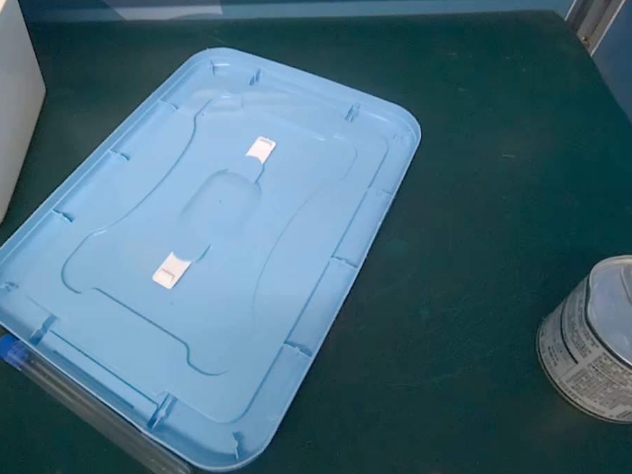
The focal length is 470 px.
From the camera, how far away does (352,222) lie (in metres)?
0.38

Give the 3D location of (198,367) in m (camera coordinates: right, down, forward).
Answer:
(-0.081, 0.082, 0.308)

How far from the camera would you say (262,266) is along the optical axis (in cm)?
35.5

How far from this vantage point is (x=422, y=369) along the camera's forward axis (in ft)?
1.08

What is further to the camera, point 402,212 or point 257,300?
point 402,212

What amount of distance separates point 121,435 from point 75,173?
0.685 ft

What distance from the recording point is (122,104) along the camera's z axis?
0.45 m

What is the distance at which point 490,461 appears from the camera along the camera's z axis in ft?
0.99

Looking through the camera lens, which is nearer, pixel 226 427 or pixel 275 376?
pixel 226 427

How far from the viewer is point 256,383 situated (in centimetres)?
30.7

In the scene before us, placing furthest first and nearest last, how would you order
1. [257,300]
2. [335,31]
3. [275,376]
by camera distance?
[335,31], [257,300], [275,376]

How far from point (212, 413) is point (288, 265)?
4.56 inches

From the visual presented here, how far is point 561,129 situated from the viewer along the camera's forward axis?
477 millimetres

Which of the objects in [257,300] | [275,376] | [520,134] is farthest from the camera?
[520,134]

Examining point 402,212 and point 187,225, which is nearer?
point 187,225

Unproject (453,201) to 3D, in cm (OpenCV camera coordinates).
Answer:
(10.9, -2.8, 41.5)

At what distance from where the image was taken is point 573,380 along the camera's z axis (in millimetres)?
317

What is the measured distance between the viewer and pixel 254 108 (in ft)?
1.48

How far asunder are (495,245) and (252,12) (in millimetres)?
366

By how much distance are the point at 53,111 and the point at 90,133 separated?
0.05 metres

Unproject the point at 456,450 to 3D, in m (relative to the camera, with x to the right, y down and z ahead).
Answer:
(0.081, 0.120, 0.304)

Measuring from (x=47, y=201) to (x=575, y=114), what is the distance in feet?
1.59

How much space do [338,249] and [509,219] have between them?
5.61 inches
